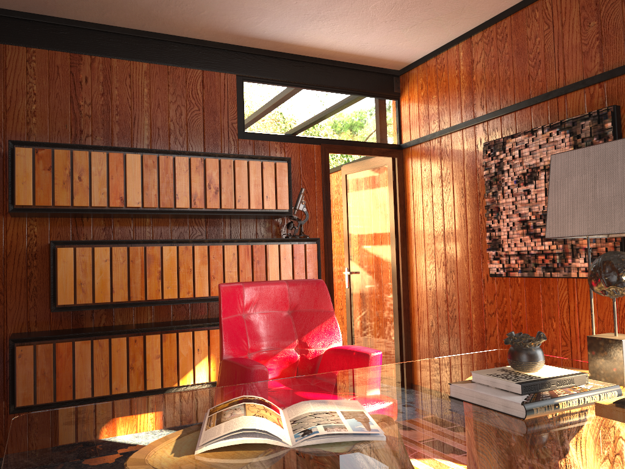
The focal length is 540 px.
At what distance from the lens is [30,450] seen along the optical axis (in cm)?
122

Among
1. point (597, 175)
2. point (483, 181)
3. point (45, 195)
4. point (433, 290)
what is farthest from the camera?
point (433, 290)

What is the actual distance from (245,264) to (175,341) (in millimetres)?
625

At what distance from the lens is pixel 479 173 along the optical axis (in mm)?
3628

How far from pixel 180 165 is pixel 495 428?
8.21 ft

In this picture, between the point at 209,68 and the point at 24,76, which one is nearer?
the point at 24,76

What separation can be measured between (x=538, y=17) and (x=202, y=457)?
10.2ft

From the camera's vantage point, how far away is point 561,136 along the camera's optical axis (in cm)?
297

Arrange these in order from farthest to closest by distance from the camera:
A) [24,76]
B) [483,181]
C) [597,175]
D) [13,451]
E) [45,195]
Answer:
1. [483,181]
2. [24,76]
3. [45,195]
4. [597,175]
5. [13,451]

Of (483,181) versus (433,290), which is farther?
(433,290)

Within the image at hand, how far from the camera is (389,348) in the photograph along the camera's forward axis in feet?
14.6

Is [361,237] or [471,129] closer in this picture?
[471,129]

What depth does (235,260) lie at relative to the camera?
339cm

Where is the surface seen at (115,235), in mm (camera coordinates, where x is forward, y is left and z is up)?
(3385, 1231, -6)

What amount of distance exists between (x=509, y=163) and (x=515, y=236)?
45 centimetres

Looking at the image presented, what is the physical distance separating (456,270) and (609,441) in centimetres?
270

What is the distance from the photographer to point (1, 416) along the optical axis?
3.06 meters

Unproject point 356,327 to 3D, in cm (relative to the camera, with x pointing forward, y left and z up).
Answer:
(479, -39, -82)

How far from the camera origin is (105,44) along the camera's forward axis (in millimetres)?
3422

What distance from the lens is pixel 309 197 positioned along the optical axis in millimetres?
4003

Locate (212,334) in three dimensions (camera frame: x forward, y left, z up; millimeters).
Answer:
(3298, 608, -608)

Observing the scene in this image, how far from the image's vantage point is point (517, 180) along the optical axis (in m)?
3.25

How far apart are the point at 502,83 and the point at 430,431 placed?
276 centimetres
